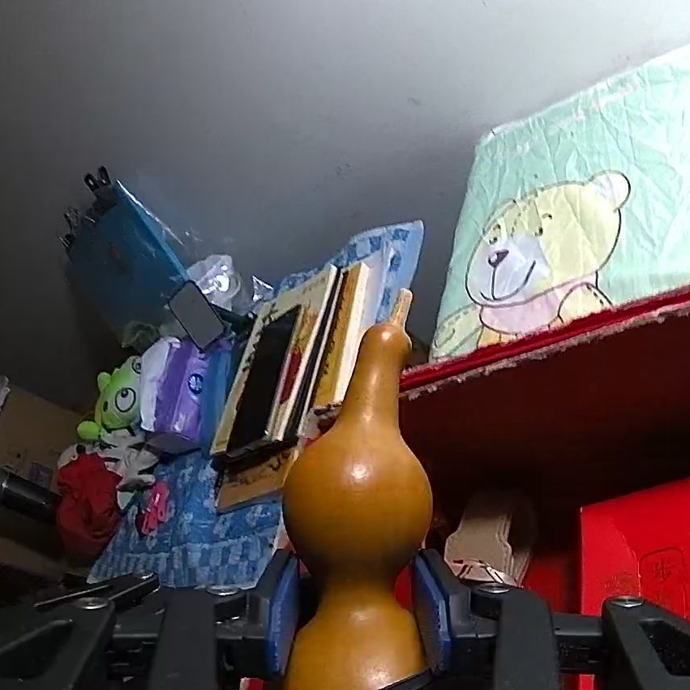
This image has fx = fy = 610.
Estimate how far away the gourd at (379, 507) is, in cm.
13.9
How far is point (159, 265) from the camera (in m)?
0.77
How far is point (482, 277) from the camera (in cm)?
47.0
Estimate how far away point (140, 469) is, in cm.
81.0
